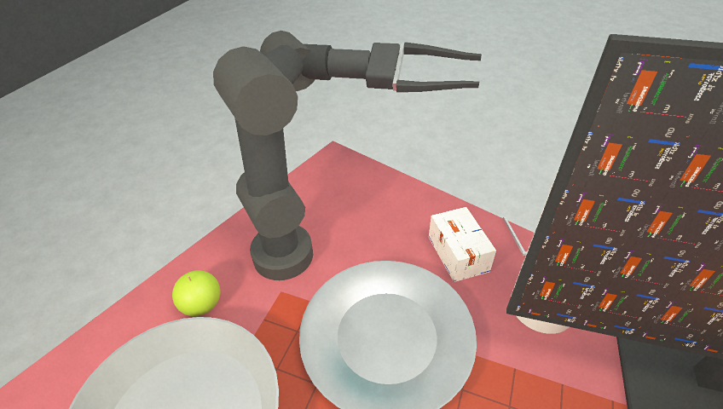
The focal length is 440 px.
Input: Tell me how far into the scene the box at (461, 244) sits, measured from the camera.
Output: 64.6 cm or so.
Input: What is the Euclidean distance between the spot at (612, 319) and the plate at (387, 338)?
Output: 27.2 cm or so.
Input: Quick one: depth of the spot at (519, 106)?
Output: Looks like 222.7 cm.
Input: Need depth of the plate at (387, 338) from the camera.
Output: It's roughly 59.4 cm from the lens.
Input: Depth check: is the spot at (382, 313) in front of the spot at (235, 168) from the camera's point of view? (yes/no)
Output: Yes.
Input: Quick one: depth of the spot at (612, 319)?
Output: I'd estimate 47.3 cm.
